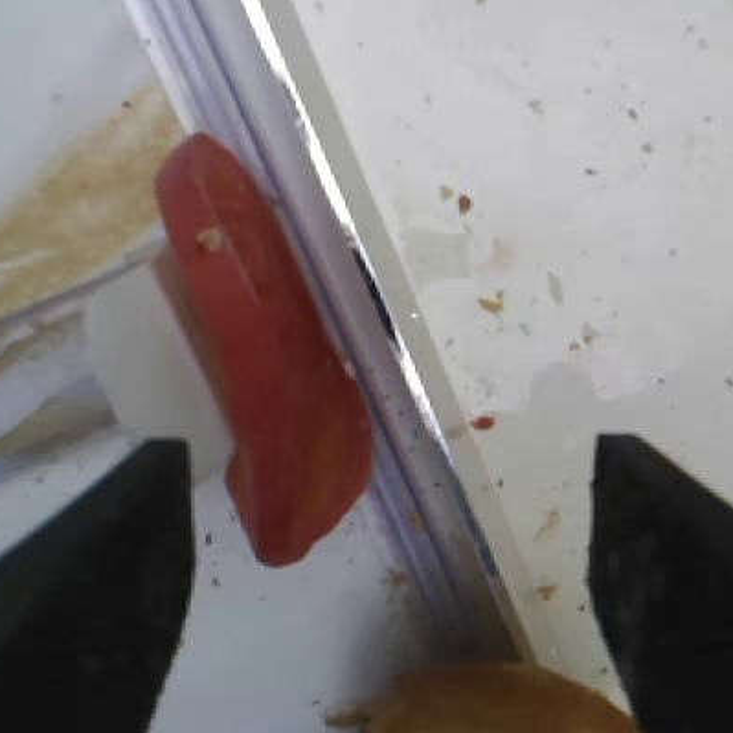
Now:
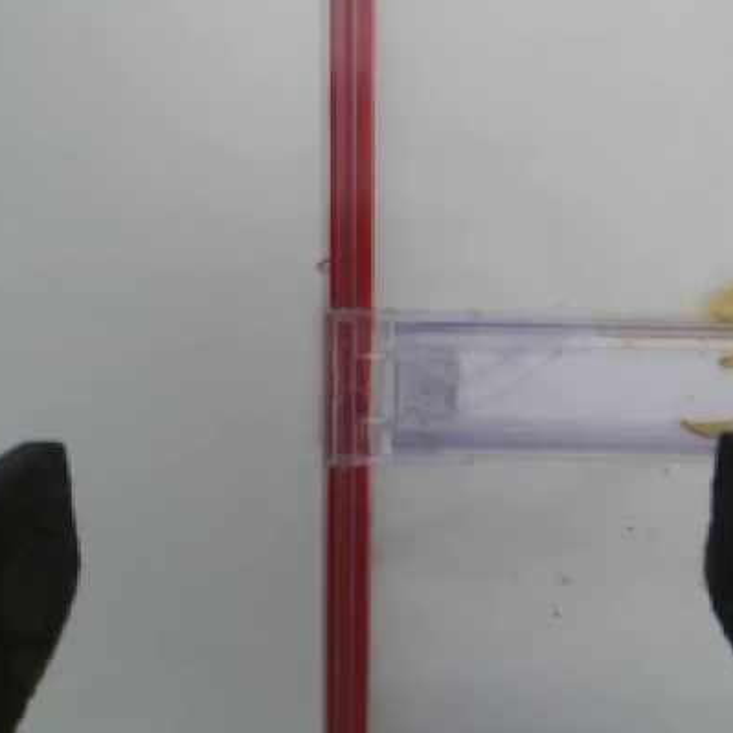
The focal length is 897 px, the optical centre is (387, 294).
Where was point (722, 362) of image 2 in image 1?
out of view
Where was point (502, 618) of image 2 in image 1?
out of view
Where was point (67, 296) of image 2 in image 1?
out of view
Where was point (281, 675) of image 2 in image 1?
out of view
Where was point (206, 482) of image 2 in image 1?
out of view
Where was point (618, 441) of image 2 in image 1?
out of view
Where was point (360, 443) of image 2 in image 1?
out of view
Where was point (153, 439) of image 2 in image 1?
out of view
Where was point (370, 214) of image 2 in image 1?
out of view
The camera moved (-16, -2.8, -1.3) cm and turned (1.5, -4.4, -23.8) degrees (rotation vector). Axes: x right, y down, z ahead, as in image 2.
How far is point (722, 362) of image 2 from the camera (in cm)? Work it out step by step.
In image 1: out of view, so can't triangulate
Depth ≈ 22.0 cm
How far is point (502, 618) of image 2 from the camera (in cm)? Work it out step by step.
In image 1: out of view, so can't triangulate
Depth ≈ 23.4 cm
